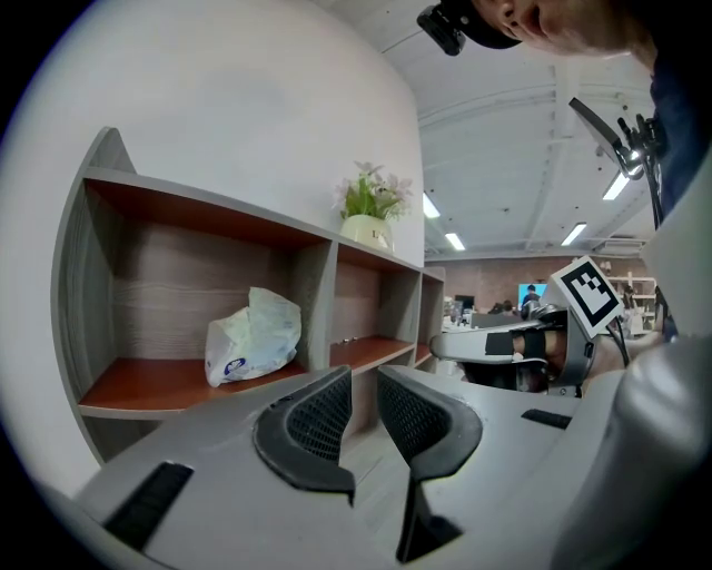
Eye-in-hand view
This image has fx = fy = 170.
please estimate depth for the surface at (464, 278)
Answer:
Approx. 431 centimetres.
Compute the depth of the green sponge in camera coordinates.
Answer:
The camera can't see the green sponge from here.
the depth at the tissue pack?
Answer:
Approx. 20 centimetres.
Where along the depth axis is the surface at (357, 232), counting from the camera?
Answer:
Approx. 32 centimetres.
